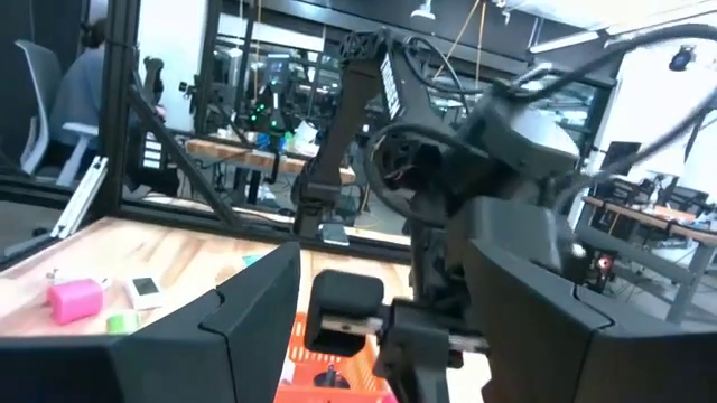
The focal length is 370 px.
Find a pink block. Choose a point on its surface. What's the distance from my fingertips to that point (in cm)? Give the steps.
Where the fingertips would meet: at (392, 259), depth ≈ 10.9 cm
Pink block: at (75, 297), depth ≈ 37.3 cm
Forward = object depth - fingertip depth = 37.3 - 10.9 = 26.4 cm
Right of the fingertips ≈ -30.0 cm
Down from the fingertips ≈ 8.5 cm
Total distance = sqrt(forward^2 + right^2 + down^2) = sqrt(26.4^2 + (-30.0)^2 + 8.5^2) = 40.9 cm
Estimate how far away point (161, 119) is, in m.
0.652
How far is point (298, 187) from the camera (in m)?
0.696
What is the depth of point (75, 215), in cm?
56.6
